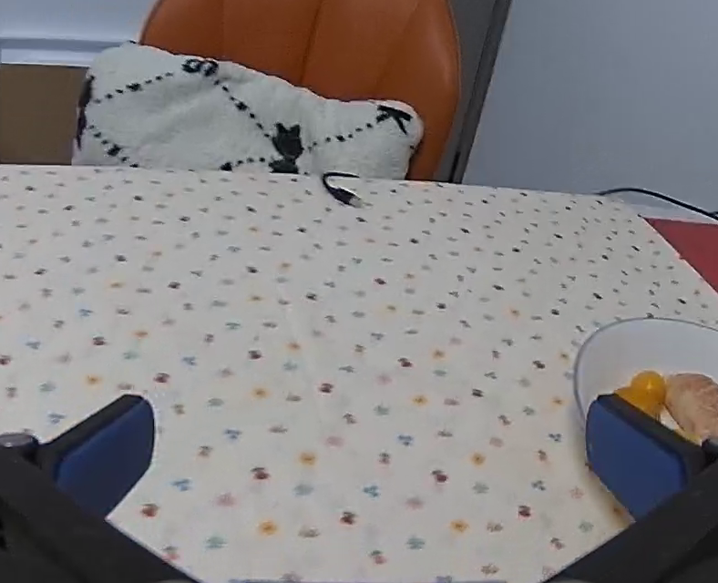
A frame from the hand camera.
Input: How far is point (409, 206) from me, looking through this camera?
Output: I'd say 58.7 cm.
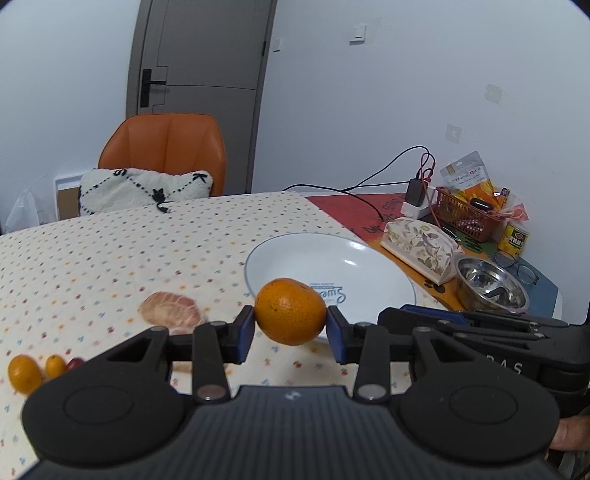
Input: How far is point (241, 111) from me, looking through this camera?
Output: I'd say 165.5 cm.
